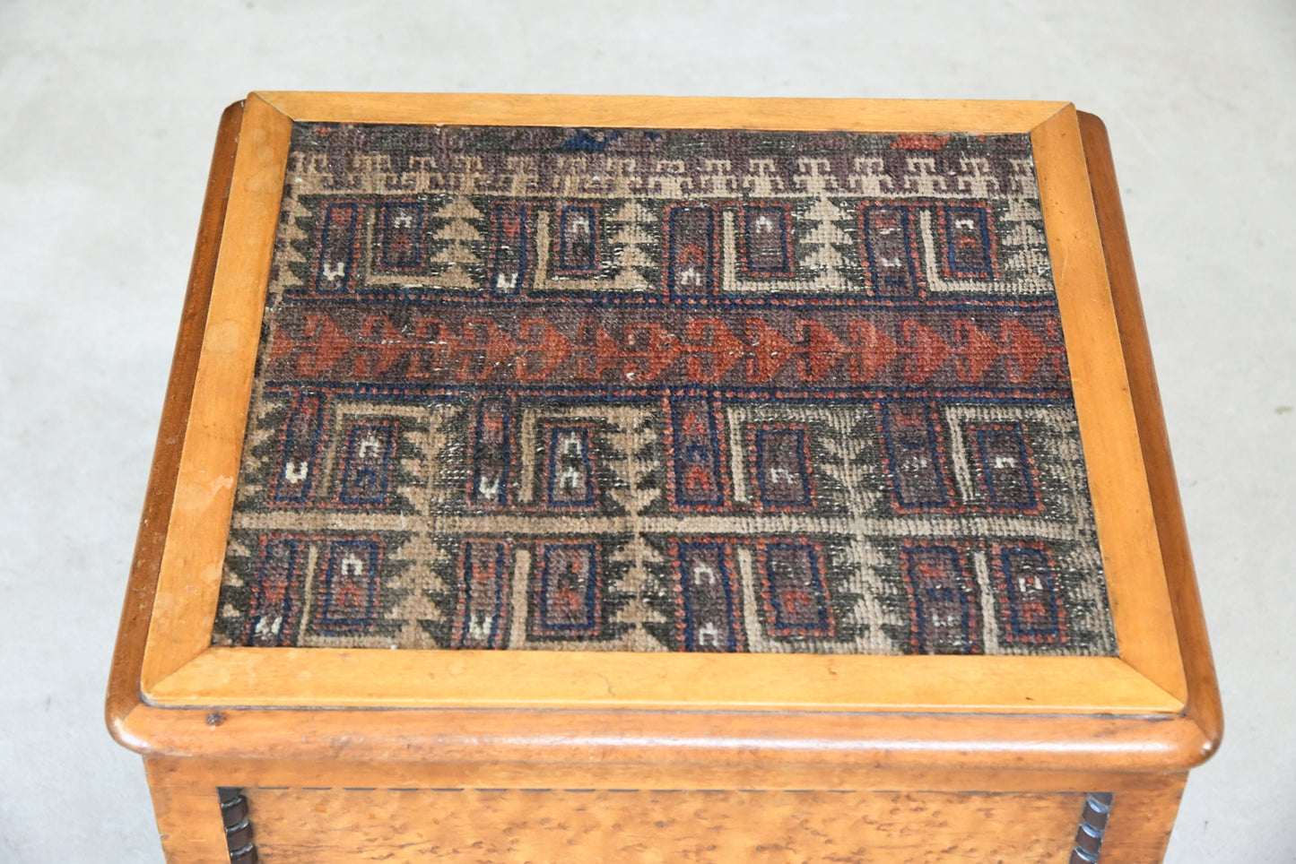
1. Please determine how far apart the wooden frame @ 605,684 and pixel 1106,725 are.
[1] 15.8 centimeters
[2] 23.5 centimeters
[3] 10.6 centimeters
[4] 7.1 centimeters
2
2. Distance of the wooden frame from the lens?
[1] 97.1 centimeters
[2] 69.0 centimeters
1
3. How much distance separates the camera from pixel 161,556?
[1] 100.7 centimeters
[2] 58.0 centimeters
1
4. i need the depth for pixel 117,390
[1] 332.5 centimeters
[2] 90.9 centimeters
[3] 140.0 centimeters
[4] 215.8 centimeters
3
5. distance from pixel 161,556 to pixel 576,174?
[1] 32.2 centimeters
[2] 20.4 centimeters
1
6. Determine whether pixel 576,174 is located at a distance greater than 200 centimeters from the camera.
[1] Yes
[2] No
2
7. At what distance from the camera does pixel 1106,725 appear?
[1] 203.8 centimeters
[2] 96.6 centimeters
2
